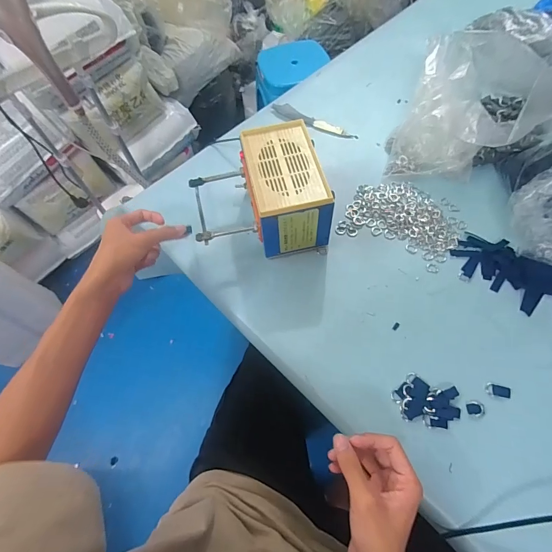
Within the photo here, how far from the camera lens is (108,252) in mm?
424

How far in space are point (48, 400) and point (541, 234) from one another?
2.226 feet

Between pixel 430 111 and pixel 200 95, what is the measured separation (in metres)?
1.278

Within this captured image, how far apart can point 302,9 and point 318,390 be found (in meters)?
2.001

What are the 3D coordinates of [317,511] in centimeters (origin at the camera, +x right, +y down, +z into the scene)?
(7.1, 40.4, 58.1)

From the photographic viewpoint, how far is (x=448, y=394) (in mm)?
454

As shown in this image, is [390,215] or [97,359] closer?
[390,215]

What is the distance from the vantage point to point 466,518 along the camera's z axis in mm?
395

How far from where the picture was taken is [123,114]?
4.041 ft

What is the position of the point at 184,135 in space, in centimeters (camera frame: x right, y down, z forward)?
(-39.0, -59.9, 144.4)

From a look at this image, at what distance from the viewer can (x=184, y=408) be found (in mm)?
1166

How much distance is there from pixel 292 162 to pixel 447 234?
29.5 centimetres

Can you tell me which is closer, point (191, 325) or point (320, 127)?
point (320, 127)

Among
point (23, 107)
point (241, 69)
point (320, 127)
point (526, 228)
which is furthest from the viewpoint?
point (241, 69)

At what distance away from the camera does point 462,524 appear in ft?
1.292

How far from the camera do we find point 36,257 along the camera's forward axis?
1.361 m

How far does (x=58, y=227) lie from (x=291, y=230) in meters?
1.264

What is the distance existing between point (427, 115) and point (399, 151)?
74mm

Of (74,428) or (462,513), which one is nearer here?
(462,513)

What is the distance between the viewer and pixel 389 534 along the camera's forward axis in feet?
1.048

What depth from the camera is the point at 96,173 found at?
4.479 ft

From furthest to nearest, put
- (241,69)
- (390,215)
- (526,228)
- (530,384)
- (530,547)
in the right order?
(241,69), (390,215), (526,228), (530,384), (530,547)

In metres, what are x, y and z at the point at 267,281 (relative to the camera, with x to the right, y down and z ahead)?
(-0.013, 0.009, 0.558)
